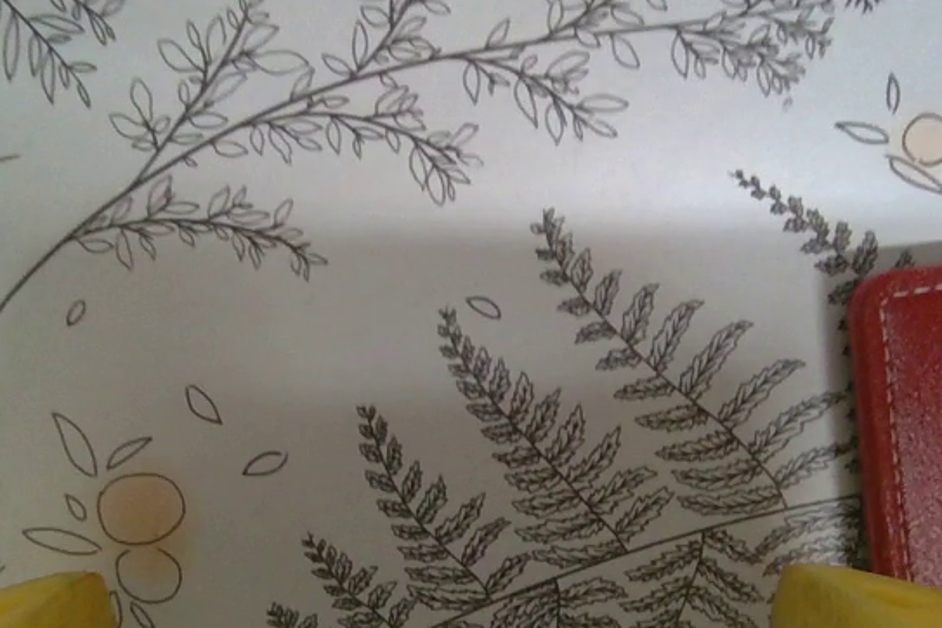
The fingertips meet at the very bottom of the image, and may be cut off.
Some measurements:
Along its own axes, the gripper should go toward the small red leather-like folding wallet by 6.4 cm right and 3.6 cm up.
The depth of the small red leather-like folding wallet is 9.1 cm.
